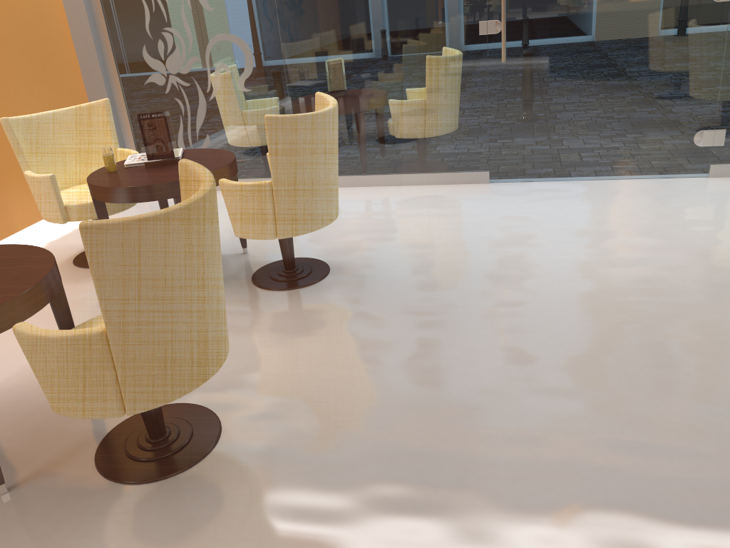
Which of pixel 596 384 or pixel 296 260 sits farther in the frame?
pixel 296 260

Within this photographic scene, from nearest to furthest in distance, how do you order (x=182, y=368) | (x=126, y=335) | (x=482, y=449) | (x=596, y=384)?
(x=126, y=335) → (x=182, y=368) → (x=482, y=449) → (x=596, y=384)

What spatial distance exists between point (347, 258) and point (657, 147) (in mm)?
2622

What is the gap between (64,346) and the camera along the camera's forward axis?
74.0 inches

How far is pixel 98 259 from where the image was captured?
5.75 feet

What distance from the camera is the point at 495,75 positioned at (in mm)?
4852

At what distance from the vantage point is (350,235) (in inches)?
172

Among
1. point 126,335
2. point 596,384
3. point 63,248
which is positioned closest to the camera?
point 126,335

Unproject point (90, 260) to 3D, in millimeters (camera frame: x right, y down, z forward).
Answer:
(-756, -38, 1745)

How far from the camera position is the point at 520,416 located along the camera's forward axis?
2.39 meters

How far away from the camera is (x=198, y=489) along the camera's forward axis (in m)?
2.19

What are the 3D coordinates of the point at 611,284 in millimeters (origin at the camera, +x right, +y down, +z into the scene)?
(1297, 54, 3330)

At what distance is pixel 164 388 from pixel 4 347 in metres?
1.78

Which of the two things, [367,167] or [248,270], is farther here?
[367,167]

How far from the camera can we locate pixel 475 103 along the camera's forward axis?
4973 mm

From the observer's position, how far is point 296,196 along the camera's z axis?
131 inches

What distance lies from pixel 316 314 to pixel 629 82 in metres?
3.05

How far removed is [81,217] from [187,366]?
244 centimetres

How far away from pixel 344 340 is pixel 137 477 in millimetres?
1136

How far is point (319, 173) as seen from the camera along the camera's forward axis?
336cm

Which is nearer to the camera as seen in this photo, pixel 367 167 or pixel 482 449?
pixel 482 449

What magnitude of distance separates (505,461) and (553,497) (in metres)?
0.22

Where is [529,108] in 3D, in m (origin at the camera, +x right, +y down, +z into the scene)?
(1.27, -1.28, 4.90)
